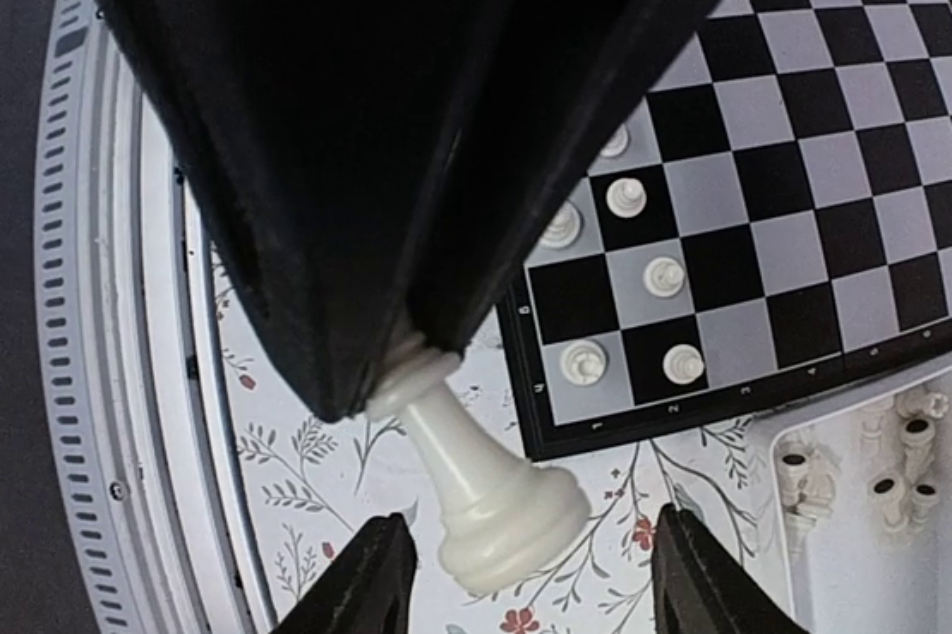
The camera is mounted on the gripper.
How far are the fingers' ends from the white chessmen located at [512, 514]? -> 3.9 cm
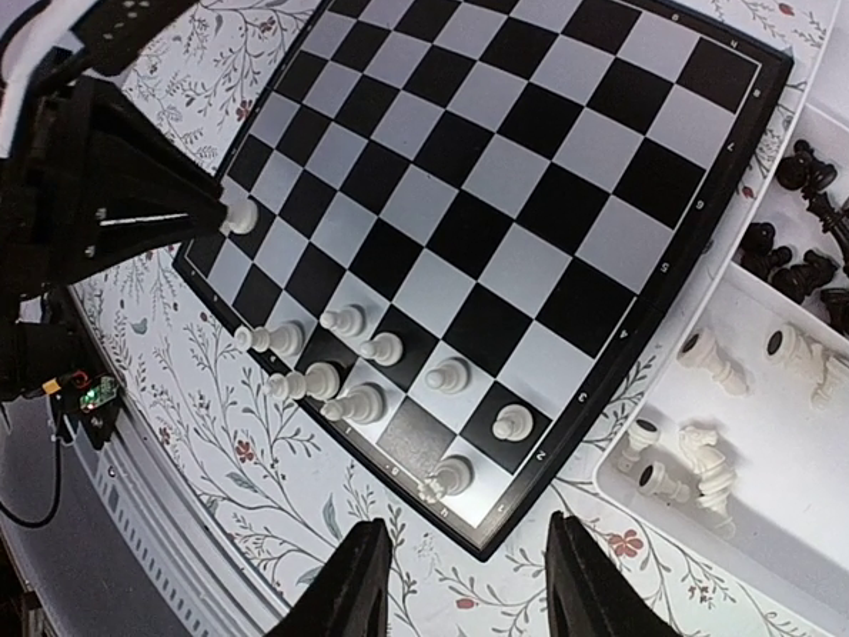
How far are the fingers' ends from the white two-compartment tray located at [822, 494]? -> 18.4 cm
